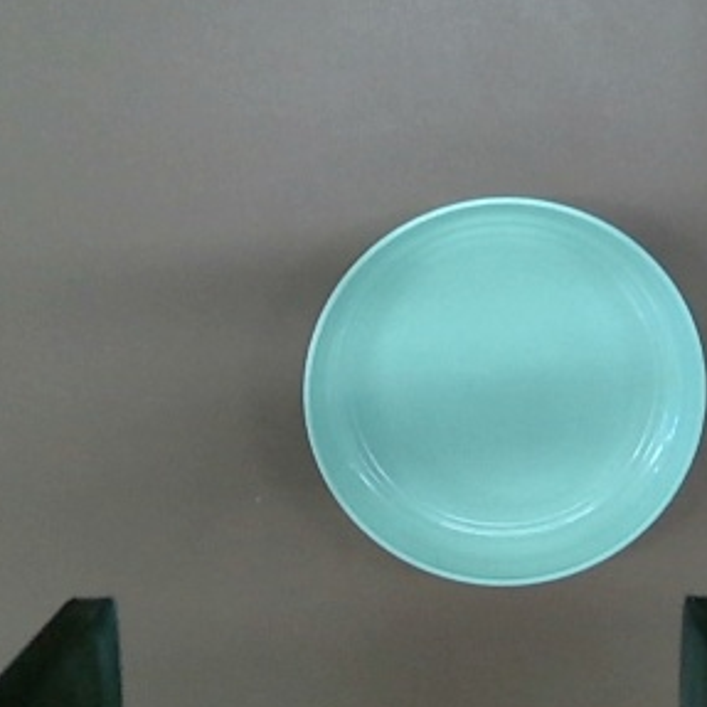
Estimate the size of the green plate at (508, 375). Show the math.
Real span ≈ 19.5 cm
Edge pixels: (365, 530), (644, 252)
Span in the image = √((644 - 365)² + (530 - 252)²) = 394 px
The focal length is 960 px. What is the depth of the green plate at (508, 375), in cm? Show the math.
Depth = focal length · real span / span in the image = 960 · 19.5 / 394 = 47.5 cm
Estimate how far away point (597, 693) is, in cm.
51.9
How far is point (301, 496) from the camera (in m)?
0.500
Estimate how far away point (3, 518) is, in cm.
50.0
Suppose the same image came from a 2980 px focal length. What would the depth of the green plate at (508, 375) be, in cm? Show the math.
Depth = focal length · real span / span in the image = 2980 · 19.5 / 394 = 147.5 cm
